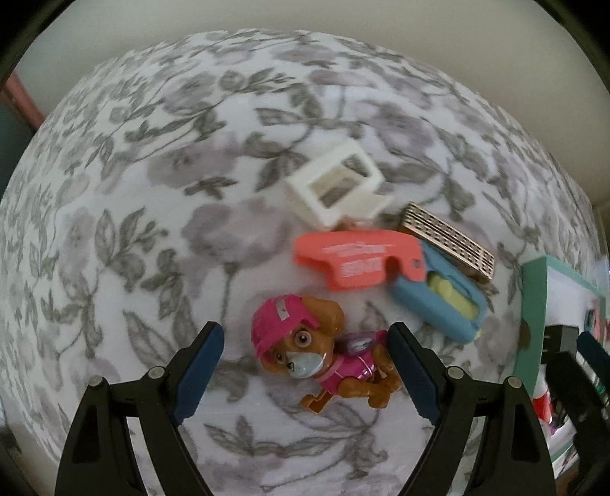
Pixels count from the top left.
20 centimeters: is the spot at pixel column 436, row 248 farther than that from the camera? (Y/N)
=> N
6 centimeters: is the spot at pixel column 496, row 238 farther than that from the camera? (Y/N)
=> Y
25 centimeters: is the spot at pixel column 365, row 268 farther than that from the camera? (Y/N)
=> N
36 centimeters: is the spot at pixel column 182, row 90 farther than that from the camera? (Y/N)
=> N
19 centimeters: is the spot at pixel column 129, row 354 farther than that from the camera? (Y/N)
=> N
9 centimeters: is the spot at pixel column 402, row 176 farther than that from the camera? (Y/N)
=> Y
